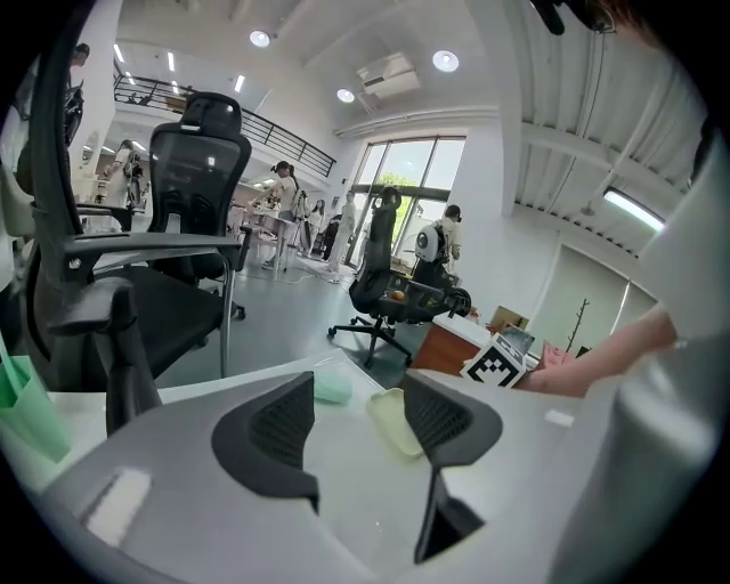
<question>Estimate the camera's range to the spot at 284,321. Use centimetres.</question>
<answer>127.7</answer>
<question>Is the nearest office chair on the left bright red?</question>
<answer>No, that chair is black.</answer>
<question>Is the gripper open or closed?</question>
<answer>It is open.</answer>
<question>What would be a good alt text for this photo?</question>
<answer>A fisheye view past a gripper's black jaws shows a white tabletop, black office chairs and people in a large bright room.</answer>
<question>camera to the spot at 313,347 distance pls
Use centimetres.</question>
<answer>111.7</answer>
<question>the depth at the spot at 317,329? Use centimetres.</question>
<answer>136.2</answer>
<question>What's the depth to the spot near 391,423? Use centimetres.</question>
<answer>23.9</answer>
